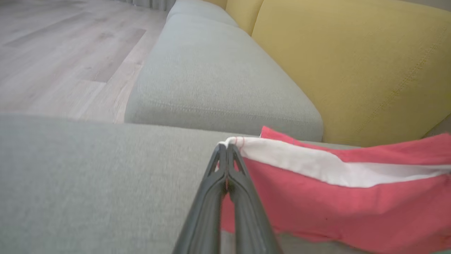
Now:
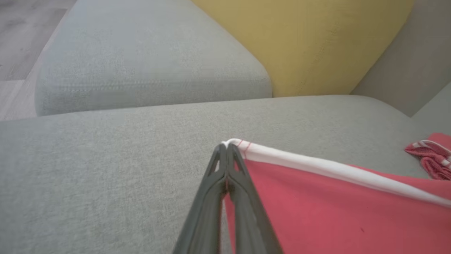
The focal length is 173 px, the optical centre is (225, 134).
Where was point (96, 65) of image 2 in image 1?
[182, 90]
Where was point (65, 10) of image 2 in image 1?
[144, 31]
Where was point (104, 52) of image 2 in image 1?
[189, 80]
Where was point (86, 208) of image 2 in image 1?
[188, 211]
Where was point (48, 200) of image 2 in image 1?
[161, 197]
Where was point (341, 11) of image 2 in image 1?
[406, 74]
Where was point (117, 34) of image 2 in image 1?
[199, 66]
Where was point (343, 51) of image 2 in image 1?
[404, 110]
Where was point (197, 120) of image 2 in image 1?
hidden
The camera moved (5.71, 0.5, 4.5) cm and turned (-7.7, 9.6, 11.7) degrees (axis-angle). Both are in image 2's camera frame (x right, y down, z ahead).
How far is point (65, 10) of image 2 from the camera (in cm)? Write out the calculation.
Match in image 1: (144, 31)
Lens distortion: too large to triangulate
Estimated depth ≈ 142.3 cm
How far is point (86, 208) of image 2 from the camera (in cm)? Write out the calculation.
Match in image 1: (188, 211)
Lens distortion: too large to triangulate
Estimated depth ≈ 13.0 cm
